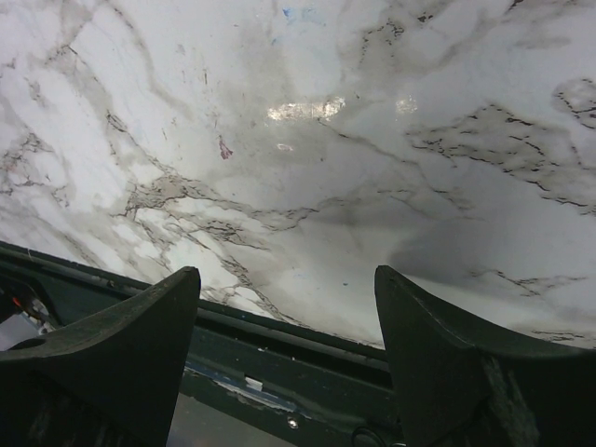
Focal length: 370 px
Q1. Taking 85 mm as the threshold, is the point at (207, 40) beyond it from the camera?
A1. Yes

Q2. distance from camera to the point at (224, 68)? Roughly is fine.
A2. 138 mm

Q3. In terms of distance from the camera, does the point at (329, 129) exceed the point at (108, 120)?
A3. No

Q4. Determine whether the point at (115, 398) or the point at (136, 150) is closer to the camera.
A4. The point at (115, 398)

